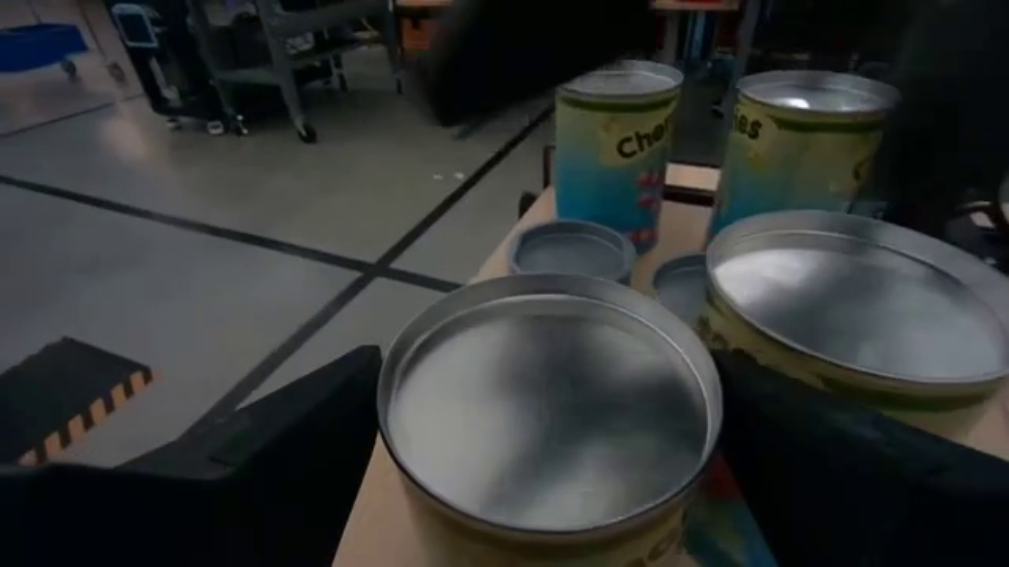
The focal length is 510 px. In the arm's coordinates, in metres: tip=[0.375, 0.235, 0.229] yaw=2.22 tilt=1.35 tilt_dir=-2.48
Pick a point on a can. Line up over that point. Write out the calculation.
Can: pixel (549, 400)
Going straight down, the gripper lands at: (555, 377)
Gap right in the picture ≈ -0.002 m
Gap up in the picture ≈ -0.009 m
Picture right, in the arm's axes = (cos(yaw), sin(yaw)) = (cos(2.22), sin(2.22)) = (-0.605, 0.797)
Picture up, in the arm's axes = (-sin(yaw), cos(yaw)) = (-0.797, -0.605)
Move = gap right * picture right + gap up * picture up = -0.002 * (-0.605, 0.797) + (-0.009) * (-0.797, -0.605) = (0.008, 0.004) m
New position = tip + move = (0.375, 0.235) + (0.008, 0.004) = (0.383, 0.239) m
Distance to move = sqrt(0.008^2 + 0.004^2) = 0.009 m
Already lined up (within 0.02 m)? 0.009 < 0.02, so yes
